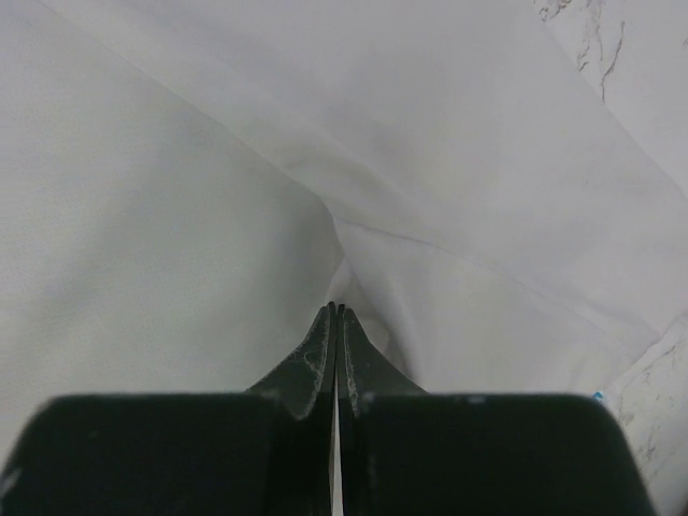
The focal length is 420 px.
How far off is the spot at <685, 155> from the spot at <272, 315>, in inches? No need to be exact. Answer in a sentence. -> Measured point to point, the spot at <272, 315> and the spot at <685, 155> are 9 in apart.
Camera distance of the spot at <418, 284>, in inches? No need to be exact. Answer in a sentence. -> The range from the camera to the spot at <418, 284> is 7 in.
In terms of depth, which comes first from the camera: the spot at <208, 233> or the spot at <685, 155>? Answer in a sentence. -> Of the spot at <685, 155> and the spot at <208, 233>, the one nearer the lens is the spot at <208, 233>.
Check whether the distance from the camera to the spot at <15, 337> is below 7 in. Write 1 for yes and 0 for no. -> 1
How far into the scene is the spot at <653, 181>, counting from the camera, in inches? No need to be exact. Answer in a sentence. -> From where the picture was taken, the spot at <653, 181> is about 9 in away.
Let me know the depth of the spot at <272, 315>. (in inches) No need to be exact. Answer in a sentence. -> The spot at <272, 315> appears at a camera distance of 6 in.
